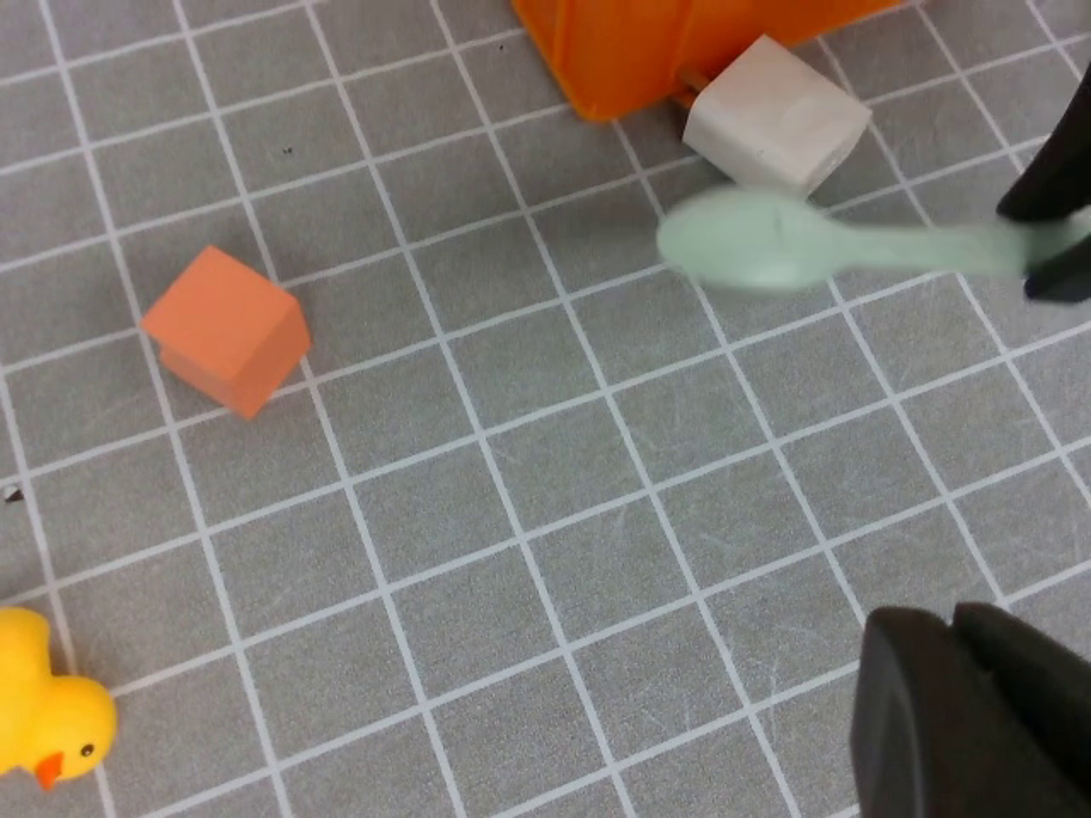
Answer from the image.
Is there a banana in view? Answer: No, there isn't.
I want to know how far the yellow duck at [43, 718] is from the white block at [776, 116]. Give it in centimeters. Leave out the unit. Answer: 33.2
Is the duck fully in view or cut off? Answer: The duck is cut off by the left edge of the photo.
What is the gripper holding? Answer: It is holding a pale green spoon.
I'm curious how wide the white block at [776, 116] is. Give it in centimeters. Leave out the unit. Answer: 6.0
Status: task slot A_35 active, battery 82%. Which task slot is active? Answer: A_35
